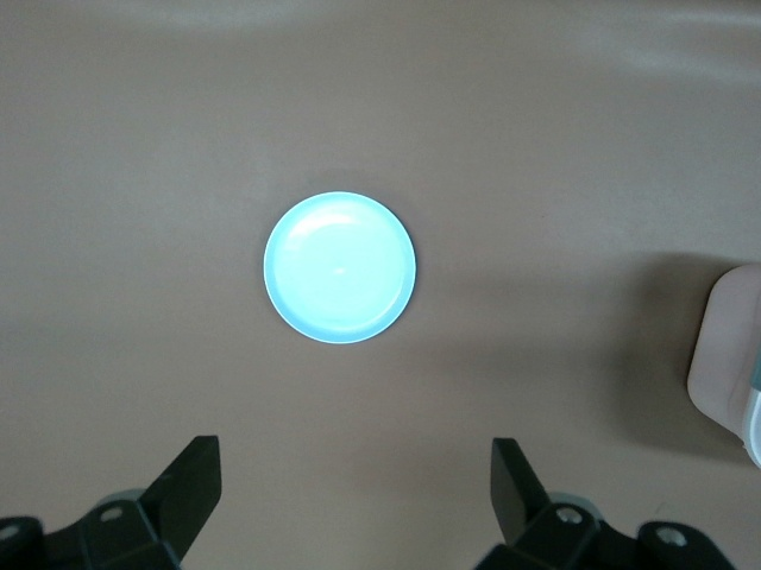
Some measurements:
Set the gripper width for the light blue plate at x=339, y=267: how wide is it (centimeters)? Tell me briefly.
19 centimetres, roughly.
